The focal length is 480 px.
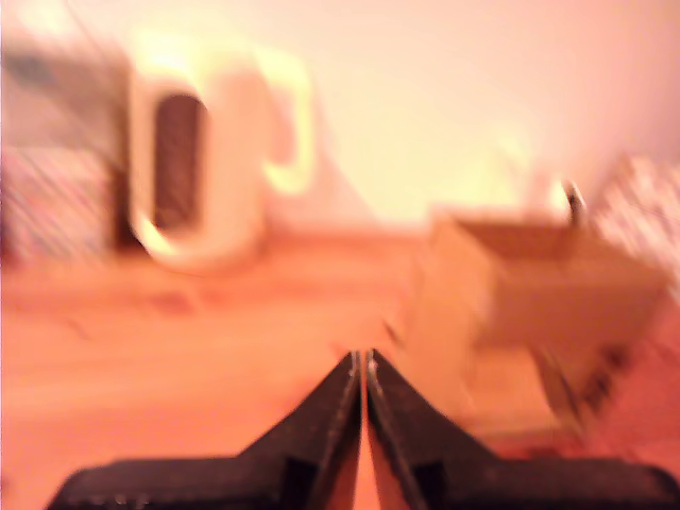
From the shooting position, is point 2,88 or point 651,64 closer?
point 2,88

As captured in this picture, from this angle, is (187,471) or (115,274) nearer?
(187,471)

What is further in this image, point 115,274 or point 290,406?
point 115,274

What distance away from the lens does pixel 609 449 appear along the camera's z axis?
42.0cm

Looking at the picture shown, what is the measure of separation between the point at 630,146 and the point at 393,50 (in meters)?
0.53

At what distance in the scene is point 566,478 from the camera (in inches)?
2.12

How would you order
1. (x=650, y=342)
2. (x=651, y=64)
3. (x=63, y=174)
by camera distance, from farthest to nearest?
(x=651, y=64) → (x=650, y=342) → (x=63, y=174)

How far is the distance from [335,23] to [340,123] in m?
0.14

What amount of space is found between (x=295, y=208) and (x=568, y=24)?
52.2 centimetres

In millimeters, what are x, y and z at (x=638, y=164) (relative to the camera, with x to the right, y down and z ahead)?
(505, -163, 826)

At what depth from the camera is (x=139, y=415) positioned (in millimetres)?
377

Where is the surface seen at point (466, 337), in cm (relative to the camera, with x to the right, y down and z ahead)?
(8.8, 5.6, 34.1)

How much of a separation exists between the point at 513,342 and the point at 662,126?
812 millimetres

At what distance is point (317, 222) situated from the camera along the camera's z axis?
0.80m

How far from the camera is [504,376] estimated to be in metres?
0.43

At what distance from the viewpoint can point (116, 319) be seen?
485 millimetres

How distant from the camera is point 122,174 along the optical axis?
0.62m

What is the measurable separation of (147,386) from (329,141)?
18.24 inches

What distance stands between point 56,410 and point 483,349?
0.33m

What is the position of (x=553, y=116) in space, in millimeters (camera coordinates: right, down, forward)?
(364, -248, 836)

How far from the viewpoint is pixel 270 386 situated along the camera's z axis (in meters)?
0.43

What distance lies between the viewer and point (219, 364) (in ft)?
1.46

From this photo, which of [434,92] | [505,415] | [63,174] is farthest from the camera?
[434,92]
